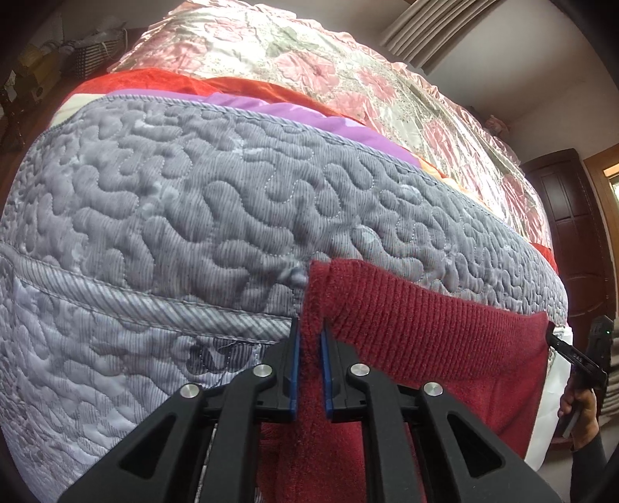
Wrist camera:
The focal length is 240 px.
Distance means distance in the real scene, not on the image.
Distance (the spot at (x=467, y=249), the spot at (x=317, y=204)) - 15.3 centimetres.
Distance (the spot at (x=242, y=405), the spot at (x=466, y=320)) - 18.3 centimetres.
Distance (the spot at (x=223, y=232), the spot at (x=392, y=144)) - 19.4 centimetres.
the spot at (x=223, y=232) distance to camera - 11.9 centimetres.
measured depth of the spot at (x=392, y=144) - 21.3 centimetres.
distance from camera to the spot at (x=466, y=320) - 16.3 centimetres.
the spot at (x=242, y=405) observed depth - 5.7 centimetres.
